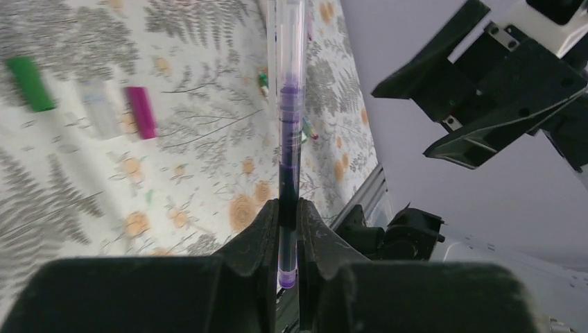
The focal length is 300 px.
The point at (x=283, y=201) has a depth from the camera of 12.7 centimeters.
The point at (x=514, y=69) has a depth from the camera of 24.3 centimeters.
The point at (x=372, y=172) has a depth from the camera of 69.3 centimeters.
The point at (x=557, y=269) has a depth from the camera of 37.2 centimeters.
The point at (x=168, y=54) has a depth from the camera of 26.4 centimeters.
The point at (x=207, y=130) has a depth from the camera of 29.1 centimeters.
